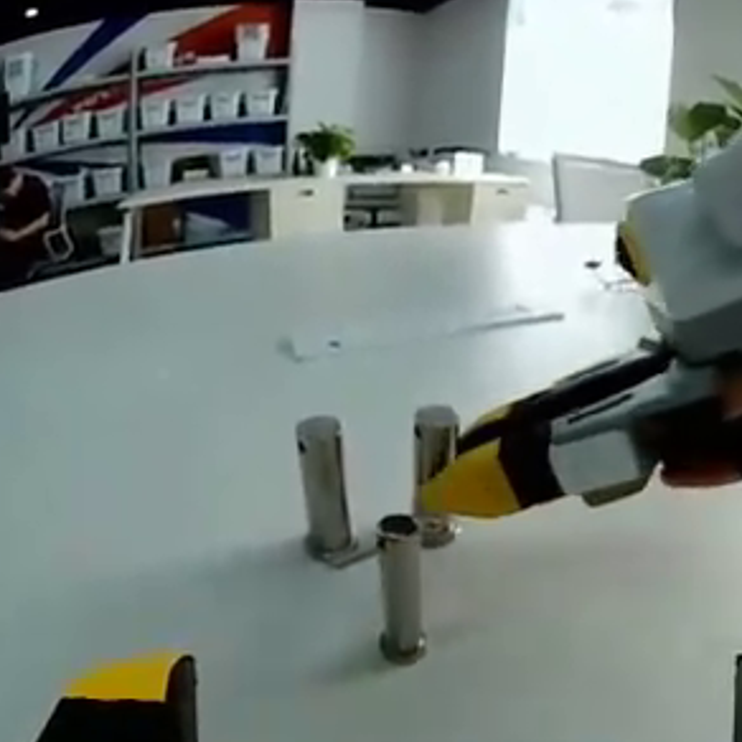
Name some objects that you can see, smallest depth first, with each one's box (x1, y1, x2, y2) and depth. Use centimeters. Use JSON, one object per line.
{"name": "silver metal cylinder", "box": [376, 513, 427, 666], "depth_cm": 18.9}
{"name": "silver metal cylinder", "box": [412, 407, 460, 549], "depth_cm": 22.6}
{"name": "silver metal cylinder", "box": [295, 417, 356, 559], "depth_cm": 23.4}
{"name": "white chair", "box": [551, 152, 653, 224], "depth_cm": 161.0}
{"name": "white desk", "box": [119, 173, 529, 262], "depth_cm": 257.5}
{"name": "green potted plant", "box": [297, 122, 356, 178], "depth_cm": 285.6}
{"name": "white storage bin", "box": [30, 122, 61, 152], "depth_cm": 329.7}
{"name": "white storage bin", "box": [140, 97, 173, 130], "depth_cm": 369.1}
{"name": "white storage bin", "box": [89, 165, 125, 198], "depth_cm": 375.1}
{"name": "white storage bin", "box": [236, 23, 269, 64], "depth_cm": 376.4}
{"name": "white storage bin", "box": [173, 94, 208, 125], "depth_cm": 381.4}
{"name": "white storage bin", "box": [244, 89, 277, 117], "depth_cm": 410.2}
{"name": "white storage bin", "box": [216, 147, 249, 180], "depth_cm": 423.0}
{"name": "white storage bin", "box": [252, 147, 285, 175], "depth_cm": 438.1}

